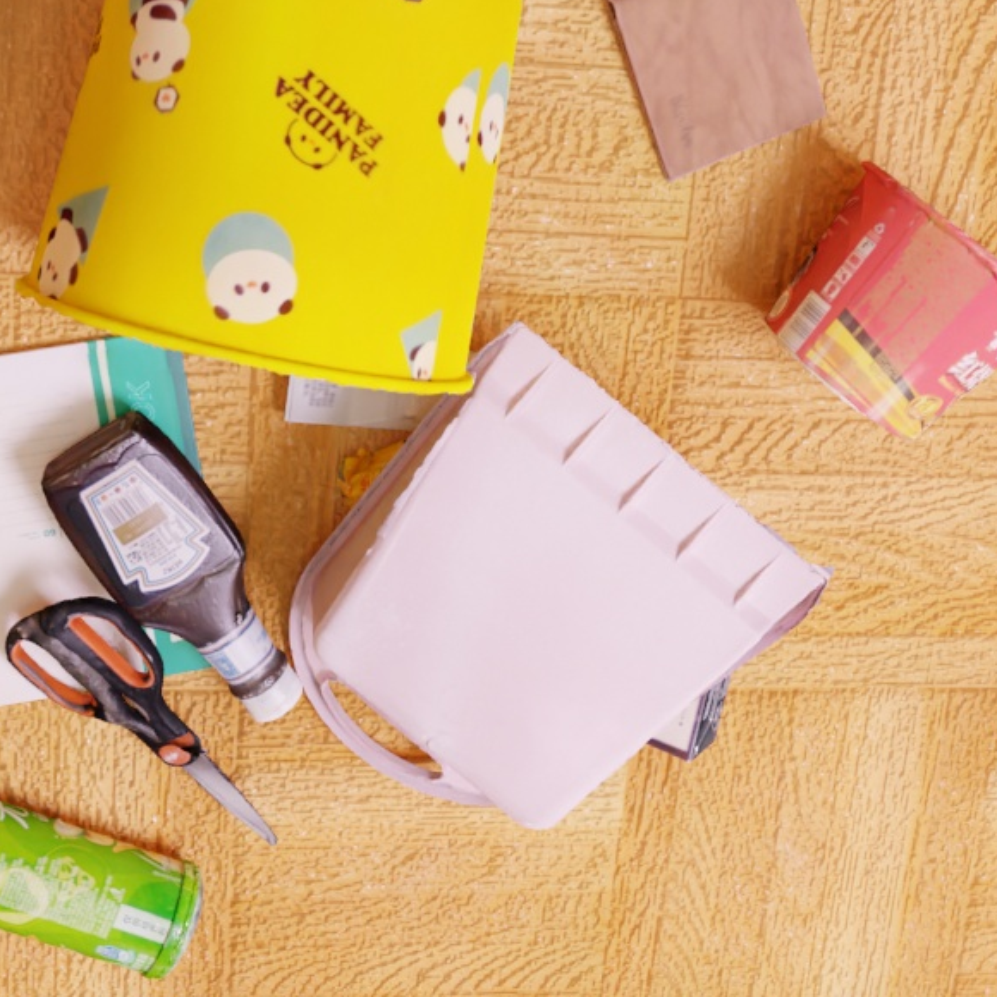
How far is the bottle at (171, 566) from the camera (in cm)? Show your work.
Edge pixels: (82, 438), (281, 717)
True span ≈ 19.5 cm
Span in the image = √((281 − 82)² + (717 − 438)²) = 343 px
Focal length ≈ 1580 px
Distance = focal length × true span ÷ span in the image = 1580 × 19.5 ÷ 343 = 89.8 cm
